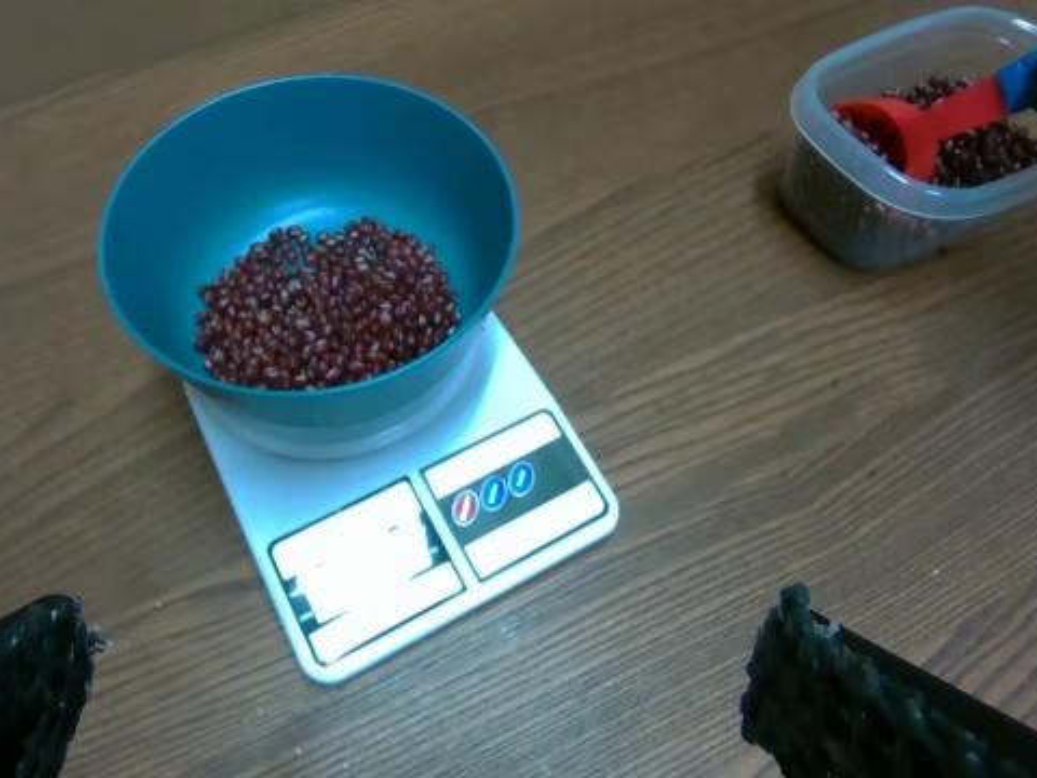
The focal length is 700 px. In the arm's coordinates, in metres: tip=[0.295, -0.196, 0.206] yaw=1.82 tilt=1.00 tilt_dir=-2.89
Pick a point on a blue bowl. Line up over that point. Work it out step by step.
Blue bowl: pixel (316, 152)
Spot straight below the gripper: (427, 753)
Offset right in the image ≈ -0.057 m
Offset up in the image ≈ 0.257 m
Image right, in the arm's axes = (cos(yaw), sin(yaw)) = (cos(1.82), sin(1.82)) = (-0.247, 0.969)
Image up, in the arm's axes = (-sin(yaw), cos(yaw)) = (-0.969, -0.247)
Move = offset right * image right + offset up * image up = -0.057 * (-0.247, 0.969) + 0.257 * (-0.969, -0.247) = (-0.235, -0.119) m
Target = tip + move = (0.295, -0.196) + (-0.235, -0.119) = (0.060, -0.315) m
Distance to move = sqrt((-0.235)^2 + (-0.119)^2) = 0.263 m
Lined up to begin with (within 0.02 m)? 0.263 >= 0.02, so no
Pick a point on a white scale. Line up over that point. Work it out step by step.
White scale: pixel (409, 511)
Spot straight below the gripper: (427, 753)
Offset right in the image ≈ -0.008 m
Offset up in the image ≈ 0.093 m
Image right, in the arm's axes = (cos(yaw), sin(yaw)) = (cos(1.82), sin(1.82)) = (-0.247, 0.969)
Image up, in the arm's axes = (-sin(yaw), cos(yaw)) = (-0.969, -0.247)
Move = offset right * image right + offset up * image up = -0.008 * (-0.247, 0.969) + 0.093 * (-0.969, -0.247) = (-0.088, -0.031) m
Target = tip + move = (0.295, -0.196) + (-0.088, -0.031) = (0.207, -0.227) m
Distance to move = sqrt((-0.088)^2 + (-0.031)^2) = 0.093 m
Lined up to begin with (within 0.02 m)? 0.093 >= 0.02, so no
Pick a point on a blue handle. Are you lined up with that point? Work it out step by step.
Blue handle: pixel (1014, 76)
Spot straight below the gripper: (427, 753)
Offset right in the image ≈ 0.251 m
Offset up in the image ≈ 0.252 m
Image right, in the arm's axes = (cos(yaw), sin(yaw)) = (cos(1.82), sin(1.82)) = (-0.247, 0.969)
Image up, in the arm's axes = (-sin(yaw), cos(yaw)) = (-0.969, -0.247)
Move = offset right * image right + offset up * image up = 0.251 * (-0.247, 0.969) + 0.252 * (-0.969, -0.247) = (-0.306, 0.181) m
Target = tip + move = (0.295, -0.196) + (-0.306, 0.181) = (-0.011, -0.015) m
Distance to move = sqrt((-0.306)^2 + 0.181^2) = 0.356 m
Lined up (within 0.02 m)? 0.356 >= 0.02, so no
